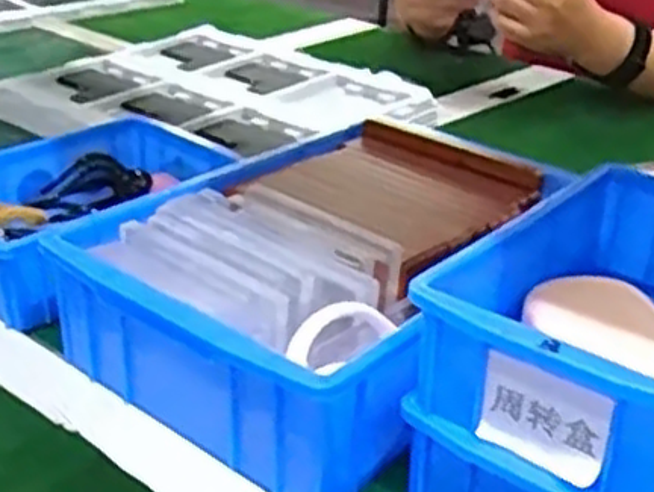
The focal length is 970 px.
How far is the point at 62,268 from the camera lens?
0.499 m

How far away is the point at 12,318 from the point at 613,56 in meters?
0.657

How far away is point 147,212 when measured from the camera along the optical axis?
55.1 cm

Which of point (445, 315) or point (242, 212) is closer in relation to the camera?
point (445, 315)

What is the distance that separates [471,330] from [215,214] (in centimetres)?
21.4

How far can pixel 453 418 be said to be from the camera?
1.329 feet

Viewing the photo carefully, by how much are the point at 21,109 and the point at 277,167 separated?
0.364 meters

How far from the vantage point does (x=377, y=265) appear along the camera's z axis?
509mm

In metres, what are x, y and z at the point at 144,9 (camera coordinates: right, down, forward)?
(-0.252, -0.325, 1.344)

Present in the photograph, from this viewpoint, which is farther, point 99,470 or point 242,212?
point 242,212

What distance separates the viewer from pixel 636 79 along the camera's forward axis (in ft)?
3.245

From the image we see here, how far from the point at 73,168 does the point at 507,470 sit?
418 mm

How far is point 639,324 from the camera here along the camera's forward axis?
0.419m

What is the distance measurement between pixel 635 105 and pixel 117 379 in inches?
27.07

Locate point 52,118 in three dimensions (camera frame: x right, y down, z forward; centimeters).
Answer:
(-25.0, -11.5, 88.0)

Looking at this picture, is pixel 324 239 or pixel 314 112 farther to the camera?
pixel 314 112

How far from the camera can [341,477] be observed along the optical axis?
1.463 ft

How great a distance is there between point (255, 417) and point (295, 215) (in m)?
0.152

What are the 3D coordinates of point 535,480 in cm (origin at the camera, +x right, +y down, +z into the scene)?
(8.2, 9.3, 38.1)

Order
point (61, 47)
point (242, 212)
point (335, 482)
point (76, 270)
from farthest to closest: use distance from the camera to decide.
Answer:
point (61, 47) → point (242, 212) → point (76, 270) → point (335, 482)

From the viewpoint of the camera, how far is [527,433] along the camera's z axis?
0.388 meters

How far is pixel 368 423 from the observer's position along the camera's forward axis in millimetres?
437

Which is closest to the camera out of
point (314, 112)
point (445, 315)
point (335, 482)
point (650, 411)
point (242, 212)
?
point (650, 411)
